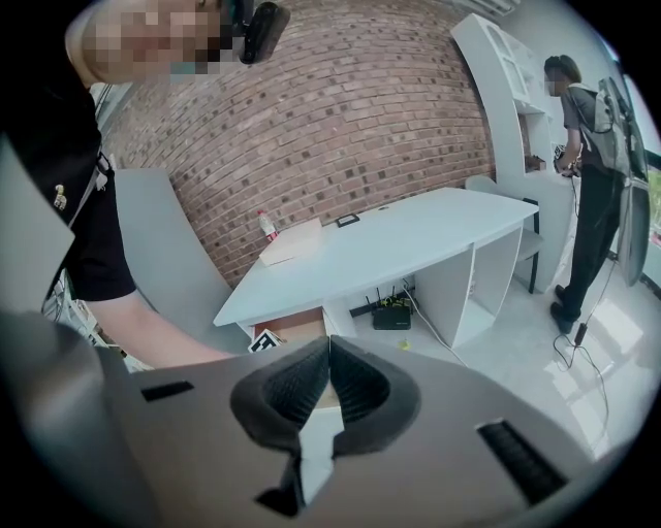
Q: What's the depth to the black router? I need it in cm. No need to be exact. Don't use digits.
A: One hundred two centimetres.
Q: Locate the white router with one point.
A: Can't see any white router.
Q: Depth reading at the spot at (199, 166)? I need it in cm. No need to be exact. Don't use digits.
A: Sixty-eight centimetres.
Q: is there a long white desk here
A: Yes.
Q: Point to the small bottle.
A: (266, 224)
